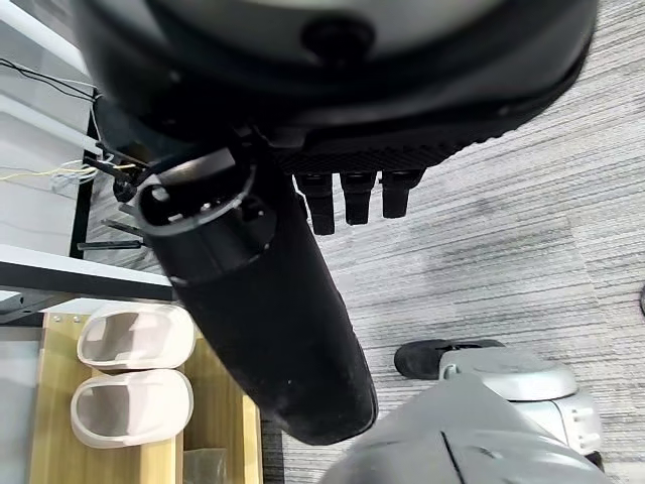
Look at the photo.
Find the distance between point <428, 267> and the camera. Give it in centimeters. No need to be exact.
About 60 cm.
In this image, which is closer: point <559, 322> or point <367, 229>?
Point <559, 322>.
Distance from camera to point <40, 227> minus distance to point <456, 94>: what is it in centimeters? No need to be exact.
About 103 cm.
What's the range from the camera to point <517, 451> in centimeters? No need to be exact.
About 10 cm.
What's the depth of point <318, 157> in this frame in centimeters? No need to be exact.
About 7 cm.
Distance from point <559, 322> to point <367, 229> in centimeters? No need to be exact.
About 38 cm.
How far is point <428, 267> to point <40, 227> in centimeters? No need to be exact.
About 131 cm.
